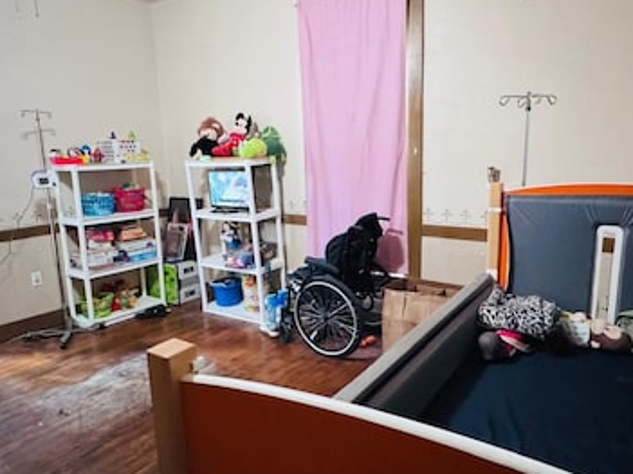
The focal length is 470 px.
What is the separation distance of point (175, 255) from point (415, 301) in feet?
7.40

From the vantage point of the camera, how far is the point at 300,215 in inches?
143

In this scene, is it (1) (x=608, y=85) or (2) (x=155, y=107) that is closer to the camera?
(1) (x=608, y=85)

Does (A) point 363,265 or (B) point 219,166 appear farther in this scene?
(B) point 219,166

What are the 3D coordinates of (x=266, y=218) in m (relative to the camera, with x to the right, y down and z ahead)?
(-0.38, -0.14, 3.59)

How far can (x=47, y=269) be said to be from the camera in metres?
3.50

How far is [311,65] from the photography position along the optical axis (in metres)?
3.26

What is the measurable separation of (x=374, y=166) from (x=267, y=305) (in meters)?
1.20

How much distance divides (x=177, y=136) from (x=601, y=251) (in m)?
3.42

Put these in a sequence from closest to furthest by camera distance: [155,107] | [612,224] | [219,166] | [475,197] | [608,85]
[612,224] < [608,85] < [475,197] < [219,166] < [155,107]

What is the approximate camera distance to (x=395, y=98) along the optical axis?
2985mm

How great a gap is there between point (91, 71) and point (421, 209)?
2.71 metres

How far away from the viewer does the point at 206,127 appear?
12.3 ft

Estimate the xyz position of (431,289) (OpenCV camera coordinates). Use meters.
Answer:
(0.77, 0.34, 3.09)

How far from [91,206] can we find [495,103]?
2.83 metres

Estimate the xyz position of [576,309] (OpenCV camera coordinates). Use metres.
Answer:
(1.14, 0.31, 2.02)

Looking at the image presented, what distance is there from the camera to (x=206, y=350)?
3.04m

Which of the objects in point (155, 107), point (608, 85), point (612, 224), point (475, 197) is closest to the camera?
point (612, 224)

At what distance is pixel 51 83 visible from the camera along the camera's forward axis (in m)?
3.43

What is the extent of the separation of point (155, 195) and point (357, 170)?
1669 millimetres

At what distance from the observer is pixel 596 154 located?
2452 mm

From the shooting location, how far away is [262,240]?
3771 millimetres
